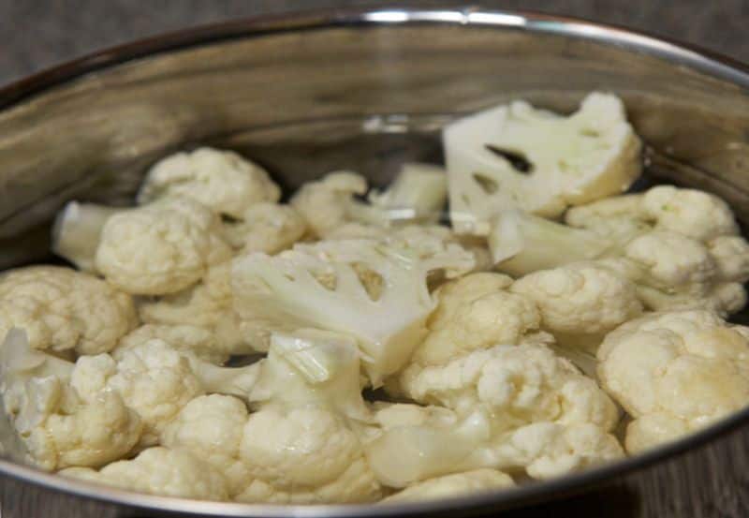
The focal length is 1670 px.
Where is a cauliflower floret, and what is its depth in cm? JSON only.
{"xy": [348, 292], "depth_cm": 46.8}
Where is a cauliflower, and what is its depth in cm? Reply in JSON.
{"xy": [477, 445], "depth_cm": 42.1}
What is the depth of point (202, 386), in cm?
45.7
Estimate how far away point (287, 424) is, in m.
0.42
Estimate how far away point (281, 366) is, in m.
0.44
